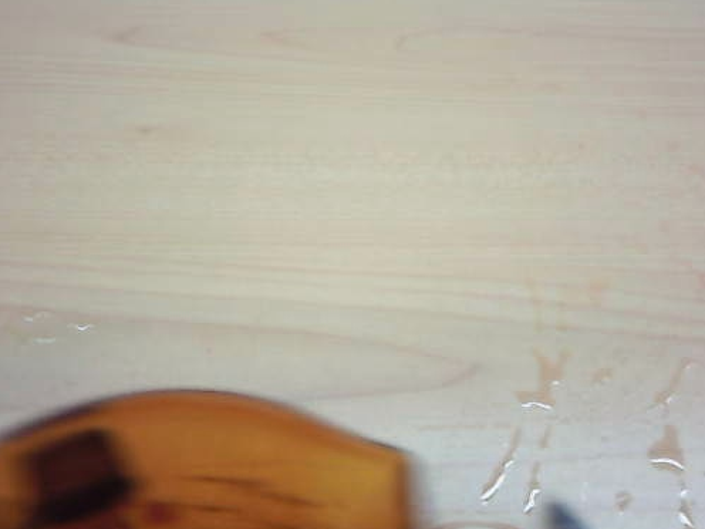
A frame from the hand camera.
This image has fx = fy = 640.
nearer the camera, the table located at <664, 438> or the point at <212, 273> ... the table located at <664, 438>
